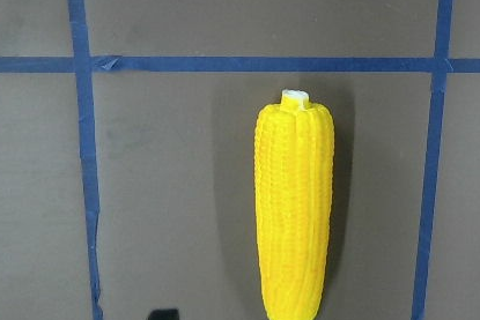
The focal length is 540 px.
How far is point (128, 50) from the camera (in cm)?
34.4
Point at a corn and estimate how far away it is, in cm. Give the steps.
Location: (294, 132)
Edge pixels: (257, 222), (329, 222)
Span in the image = 329 − 257 = 72 px
True span ≈ 4.6 cm
Depth = focal length × true span / span in the image = 540 × 4.6 / 72 = 34.5 cm
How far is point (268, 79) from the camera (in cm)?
35.8
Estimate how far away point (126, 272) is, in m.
0.382
